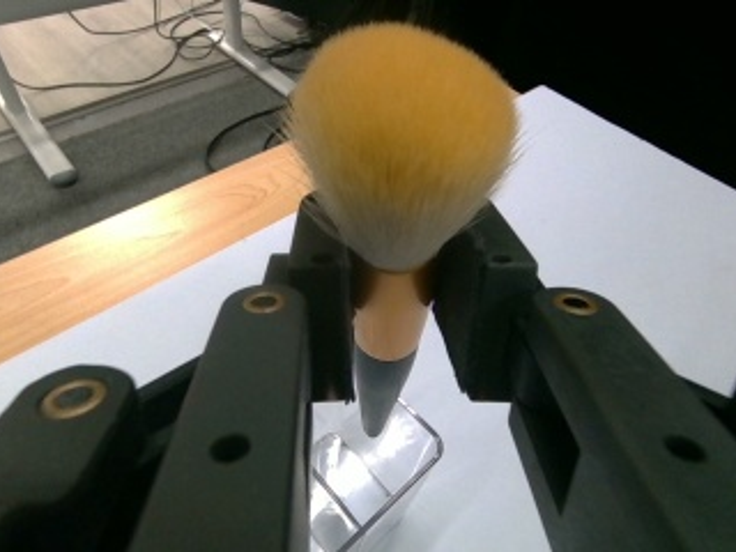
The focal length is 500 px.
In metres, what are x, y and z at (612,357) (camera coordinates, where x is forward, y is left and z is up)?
(0.068, -0.033, -0.011)

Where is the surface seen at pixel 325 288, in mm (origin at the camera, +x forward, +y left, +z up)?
(88, 8, -2)

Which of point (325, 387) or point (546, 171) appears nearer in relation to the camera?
point (325, 387)

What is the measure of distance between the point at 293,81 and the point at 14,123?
0.844 meters

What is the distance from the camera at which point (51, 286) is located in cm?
34.4

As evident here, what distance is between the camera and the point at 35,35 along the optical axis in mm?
1806

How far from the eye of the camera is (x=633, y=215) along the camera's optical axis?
0.428m

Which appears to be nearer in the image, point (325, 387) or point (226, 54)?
point (325, 387)

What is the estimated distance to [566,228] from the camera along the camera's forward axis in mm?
407

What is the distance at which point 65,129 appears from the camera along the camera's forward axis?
1.471m

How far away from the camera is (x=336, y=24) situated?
179.9 cm

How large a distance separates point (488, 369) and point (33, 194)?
1507 mm

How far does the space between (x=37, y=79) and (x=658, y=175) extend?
6.145 feet

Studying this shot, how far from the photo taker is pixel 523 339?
83 mm

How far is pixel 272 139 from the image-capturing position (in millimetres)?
1558

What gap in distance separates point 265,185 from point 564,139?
0.294m

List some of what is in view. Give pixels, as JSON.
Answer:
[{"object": "makeup brush", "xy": [394, 231]}]

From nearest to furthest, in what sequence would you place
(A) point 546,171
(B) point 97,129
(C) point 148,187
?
(A) point 546,171 → (C) point 148,187 → (B) point 97,129
